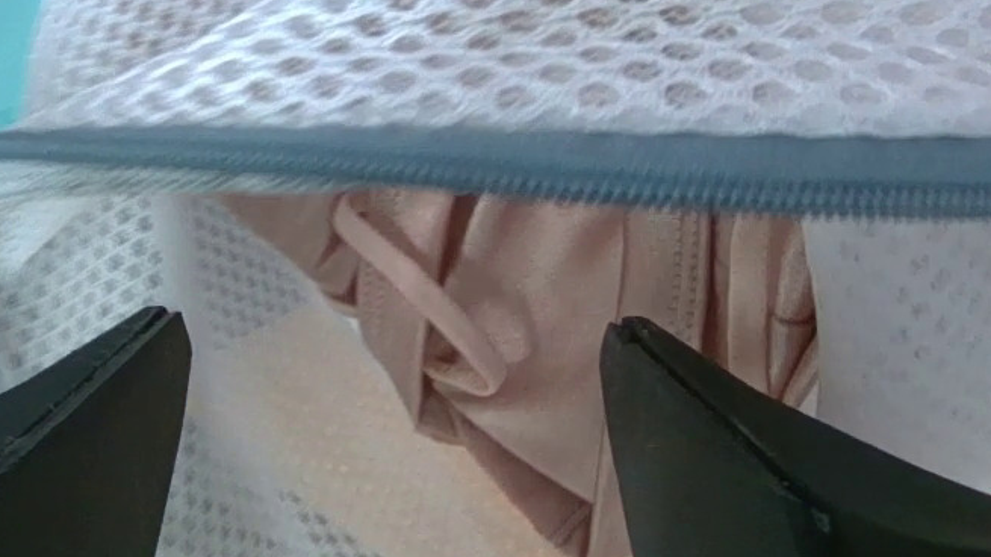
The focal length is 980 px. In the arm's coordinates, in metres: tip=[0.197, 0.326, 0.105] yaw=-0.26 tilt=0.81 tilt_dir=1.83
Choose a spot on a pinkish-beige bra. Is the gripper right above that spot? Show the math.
Pinkish-beige bra: at (528, 301)
Where the gripper would land: (524, 261)
Error right in the picture ≈ 0.000 m
Error up in the picture ≈ -0.009 m
Picture right, in the arm's axes = (cos(yaw), sin(yaw)) = (cos(-0.26), sin(-0.26)) = (0.966, -0.257)
Picture up, in the arm's axes = (-sin(yaw), cos(yaw)) = (0.257, 0.966)
Move = error right * picture right + error up * picture up = 0.000 * (0.966, -0.257) + (-0.009) * (0.257, 0.966) = (-0.002, -0.009) m
Goal = tip + move = (0.197, 0.326) + (-0.002, -0.009) = (0.195, 0.317) m
Distance to move = sqrt((-0.002)^2 + (-0.009)^2) = 0.009 m
Lined up (within 0.02 m)? 0.009 < 0.02, so yes
